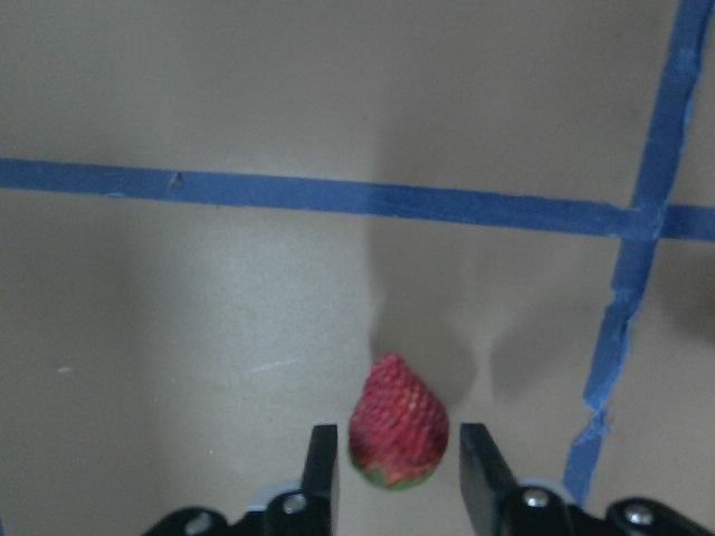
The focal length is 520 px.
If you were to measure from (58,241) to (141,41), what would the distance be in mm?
72

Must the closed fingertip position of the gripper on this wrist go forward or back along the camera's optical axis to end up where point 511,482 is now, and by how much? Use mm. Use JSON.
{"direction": "back", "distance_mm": 39}

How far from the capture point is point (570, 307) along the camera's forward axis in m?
0.157

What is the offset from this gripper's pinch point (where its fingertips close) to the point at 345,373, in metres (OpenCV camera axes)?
(-0.017, -0.023, 0.015)

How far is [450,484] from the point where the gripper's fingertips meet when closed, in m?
0.038

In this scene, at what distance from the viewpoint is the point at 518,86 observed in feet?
0.451

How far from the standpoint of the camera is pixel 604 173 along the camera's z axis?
0.142 m

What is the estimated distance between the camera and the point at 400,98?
0.468ft

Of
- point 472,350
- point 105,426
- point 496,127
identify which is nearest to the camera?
point 496,127

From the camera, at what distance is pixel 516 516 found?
106 millimetres

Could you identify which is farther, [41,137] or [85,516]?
[85,516]

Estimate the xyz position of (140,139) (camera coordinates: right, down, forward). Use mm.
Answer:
(-66, -40, 157)

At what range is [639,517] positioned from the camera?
0.102 metres

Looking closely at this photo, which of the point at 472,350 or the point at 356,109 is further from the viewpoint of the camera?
the point at 472,350

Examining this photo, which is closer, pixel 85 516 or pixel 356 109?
pixel 356 109

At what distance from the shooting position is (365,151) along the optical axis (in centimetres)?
14.9

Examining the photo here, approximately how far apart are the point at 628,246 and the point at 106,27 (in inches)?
6.34

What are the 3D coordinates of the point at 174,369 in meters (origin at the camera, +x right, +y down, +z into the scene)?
(-0.066, 0.035, 0.184)

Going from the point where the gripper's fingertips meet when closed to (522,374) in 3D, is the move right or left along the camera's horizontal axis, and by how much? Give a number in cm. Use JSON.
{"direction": "right", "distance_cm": 4.0}

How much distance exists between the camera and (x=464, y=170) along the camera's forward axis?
0.147 m

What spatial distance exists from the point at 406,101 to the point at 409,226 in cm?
3.6

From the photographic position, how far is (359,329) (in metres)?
0.169

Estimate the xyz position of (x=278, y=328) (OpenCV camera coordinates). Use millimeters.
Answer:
(-27, 20, 173)

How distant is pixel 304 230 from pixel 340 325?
33 millimetres

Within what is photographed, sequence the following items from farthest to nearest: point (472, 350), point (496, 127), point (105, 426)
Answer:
point (105, 426), point (472, 350), point (496, 127)

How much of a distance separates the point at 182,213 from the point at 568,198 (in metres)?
0.116

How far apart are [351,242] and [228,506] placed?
12.2cm
